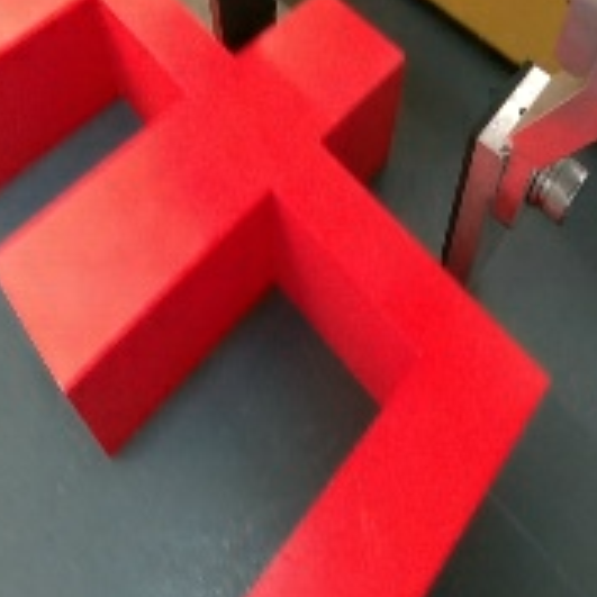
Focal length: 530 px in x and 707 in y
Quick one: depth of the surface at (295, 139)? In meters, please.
0.123 meters
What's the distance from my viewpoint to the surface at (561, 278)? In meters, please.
0.144 meters
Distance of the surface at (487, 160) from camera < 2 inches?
no
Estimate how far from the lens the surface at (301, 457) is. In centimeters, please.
12.5 centimeters
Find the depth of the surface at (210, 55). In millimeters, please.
133 millimeters
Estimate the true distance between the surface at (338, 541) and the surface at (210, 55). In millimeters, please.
94 millimeters
